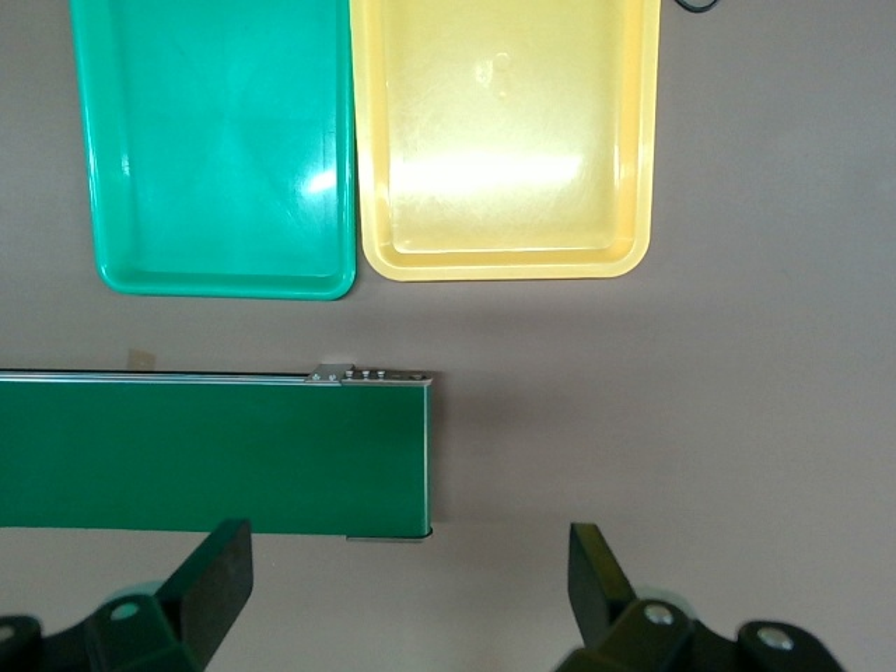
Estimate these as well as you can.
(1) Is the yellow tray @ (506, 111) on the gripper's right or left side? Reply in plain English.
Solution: Compared with the jaws, the yellow tray @ (506, 111) is off to the right.
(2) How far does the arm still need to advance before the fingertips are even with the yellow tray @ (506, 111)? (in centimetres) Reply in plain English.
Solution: The axial distance from the jaws to the yellow tray @ (506, 111) is 36 cm.
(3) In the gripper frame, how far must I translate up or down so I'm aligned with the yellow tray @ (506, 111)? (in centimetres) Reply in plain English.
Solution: Looking through the wrist camera, the vertical separation between the gripper's forward line and the yellow tray @ (506, 111) is 23 cm up.
